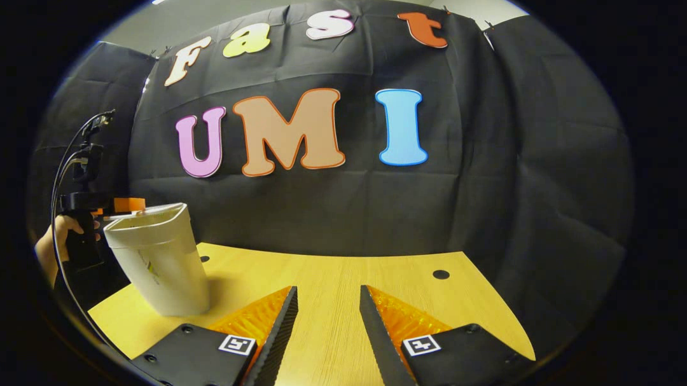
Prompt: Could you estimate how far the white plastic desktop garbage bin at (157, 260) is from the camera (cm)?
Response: 24.4 centimeters.

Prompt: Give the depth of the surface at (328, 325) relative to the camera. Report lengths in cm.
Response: 31.9 centimeters.

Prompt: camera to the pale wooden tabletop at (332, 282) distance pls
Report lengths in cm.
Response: 47.4 centimeters.

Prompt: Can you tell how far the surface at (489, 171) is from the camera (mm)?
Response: 559 millimeters.

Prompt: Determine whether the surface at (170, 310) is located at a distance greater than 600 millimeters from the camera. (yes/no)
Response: No.

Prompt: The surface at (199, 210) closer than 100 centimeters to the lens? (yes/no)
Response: Yes.

